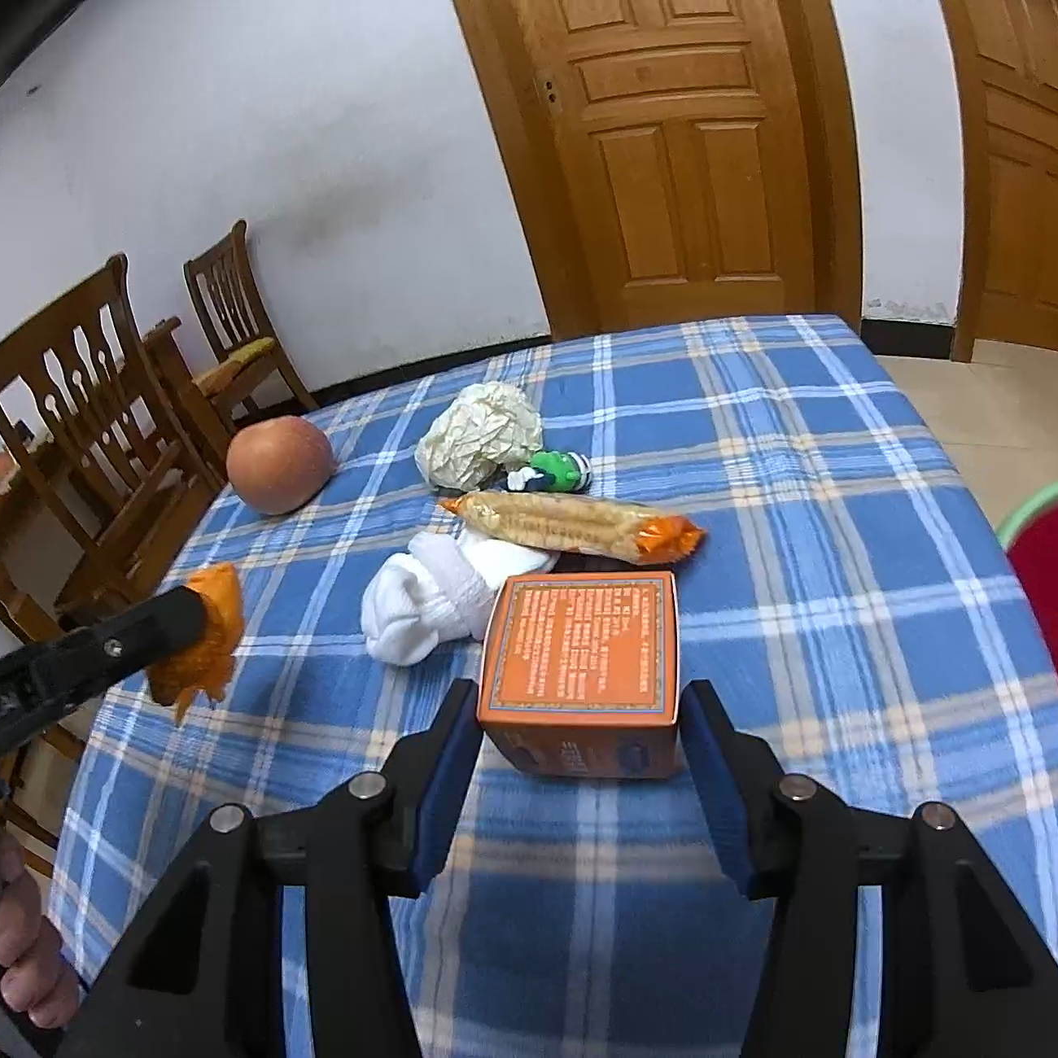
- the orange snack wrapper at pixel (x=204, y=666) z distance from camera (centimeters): 13.2
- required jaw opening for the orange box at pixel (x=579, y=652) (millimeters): 46
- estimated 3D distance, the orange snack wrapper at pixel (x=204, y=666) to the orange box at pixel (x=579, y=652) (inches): 5.1
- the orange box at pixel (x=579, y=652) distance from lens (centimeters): 11.8
